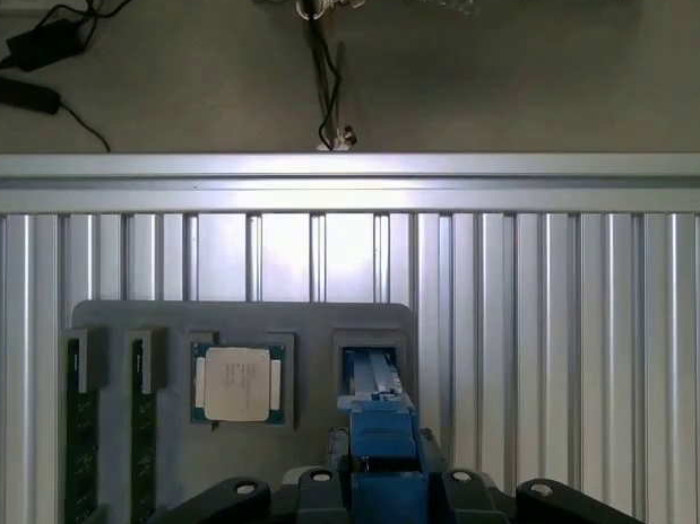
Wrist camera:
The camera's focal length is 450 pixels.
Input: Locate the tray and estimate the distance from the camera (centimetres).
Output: (311, 322), 26.6 centimeters
